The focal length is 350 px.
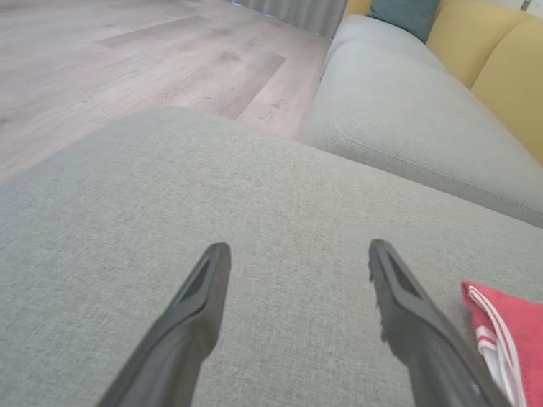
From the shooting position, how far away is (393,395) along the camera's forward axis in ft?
0.647

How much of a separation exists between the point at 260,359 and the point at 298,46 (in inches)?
112.40

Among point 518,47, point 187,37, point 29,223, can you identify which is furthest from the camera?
point 187,37

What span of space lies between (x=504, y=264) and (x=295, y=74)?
1.950m

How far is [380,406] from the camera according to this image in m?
0.191

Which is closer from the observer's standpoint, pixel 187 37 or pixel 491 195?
pixel 491 195

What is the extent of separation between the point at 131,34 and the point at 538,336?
6.748 feet

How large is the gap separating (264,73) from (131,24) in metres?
0.773

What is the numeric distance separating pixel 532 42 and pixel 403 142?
0.920 metres

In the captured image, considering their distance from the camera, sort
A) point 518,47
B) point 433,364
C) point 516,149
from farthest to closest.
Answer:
1. point 518,47
2. point 516,149
3. point 433,364

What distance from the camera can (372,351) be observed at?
21.6cm

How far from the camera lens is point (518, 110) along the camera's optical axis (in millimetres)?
1068

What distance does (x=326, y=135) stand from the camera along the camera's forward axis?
0.656 m

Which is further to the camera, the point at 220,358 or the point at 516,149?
the point at 516,149

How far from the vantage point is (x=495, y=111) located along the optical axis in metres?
1.203

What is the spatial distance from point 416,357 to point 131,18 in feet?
7.943

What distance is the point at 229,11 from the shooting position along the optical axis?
9.943ft

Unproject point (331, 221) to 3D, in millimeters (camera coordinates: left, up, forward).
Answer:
(-55, -17, 317)

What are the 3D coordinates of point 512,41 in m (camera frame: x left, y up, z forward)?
(-0.899, 0.610, 1.258)

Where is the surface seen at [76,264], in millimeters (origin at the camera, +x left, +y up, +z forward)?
(122, -38, 226)

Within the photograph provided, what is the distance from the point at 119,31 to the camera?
5.981 ft

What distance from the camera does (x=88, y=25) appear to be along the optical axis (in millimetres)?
1760

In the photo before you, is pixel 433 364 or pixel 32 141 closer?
pixel 433 364
